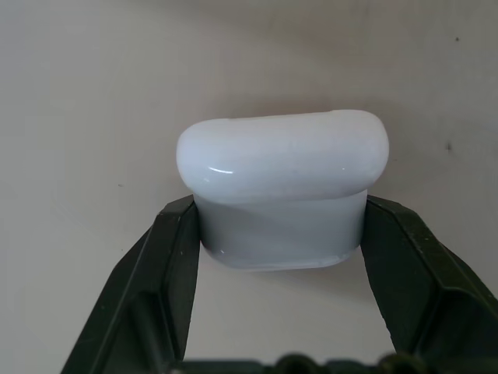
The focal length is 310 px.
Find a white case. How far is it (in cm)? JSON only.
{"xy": [281, 189], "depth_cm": 7.5}
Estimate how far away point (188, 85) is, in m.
0.09
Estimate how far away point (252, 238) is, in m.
0.09
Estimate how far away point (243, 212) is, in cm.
8.3
